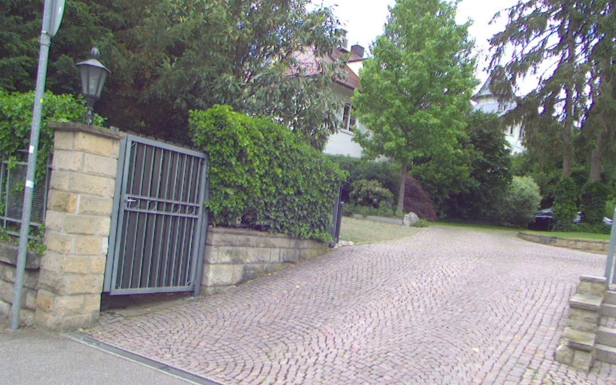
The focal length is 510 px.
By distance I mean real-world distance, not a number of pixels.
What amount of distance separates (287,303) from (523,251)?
786cm

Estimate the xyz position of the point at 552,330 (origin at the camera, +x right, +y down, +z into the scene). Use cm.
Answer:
(288, 157, 587)

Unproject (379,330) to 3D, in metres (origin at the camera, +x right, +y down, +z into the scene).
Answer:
(0.82, 1.53, 5.72)

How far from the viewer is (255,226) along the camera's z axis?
779 cm

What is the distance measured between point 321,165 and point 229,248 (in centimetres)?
252

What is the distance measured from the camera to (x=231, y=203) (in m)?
7.09

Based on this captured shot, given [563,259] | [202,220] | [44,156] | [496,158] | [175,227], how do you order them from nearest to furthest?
[44,156]
[175,227]
[202,220]
[563,259]
[496,158]

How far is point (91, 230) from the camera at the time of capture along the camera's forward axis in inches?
211

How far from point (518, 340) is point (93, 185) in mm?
4903

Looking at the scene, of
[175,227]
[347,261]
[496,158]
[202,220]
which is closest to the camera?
[175,227]

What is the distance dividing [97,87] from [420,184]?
20.0 m

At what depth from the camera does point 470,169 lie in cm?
2407

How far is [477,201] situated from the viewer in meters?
26.0

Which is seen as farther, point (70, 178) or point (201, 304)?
point (201, 304)

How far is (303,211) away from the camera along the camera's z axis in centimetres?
867

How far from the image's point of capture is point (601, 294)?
6.71 meters

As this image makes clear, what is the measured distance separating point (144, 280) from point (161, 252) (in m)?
0.41

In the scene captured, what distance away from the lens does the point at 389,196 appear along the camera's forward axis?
2027cm

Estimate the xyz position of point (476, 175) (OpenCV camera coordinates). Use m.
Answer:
(8.46, -0.77, 25.65)

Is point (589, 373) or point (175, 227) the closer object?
point (589, 373)

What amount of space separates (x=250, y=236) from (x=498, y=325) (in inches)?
144

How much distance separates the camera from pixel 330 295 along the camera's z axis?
705 centimetres

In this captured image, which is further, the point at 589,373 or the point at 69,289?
the point at 69,289
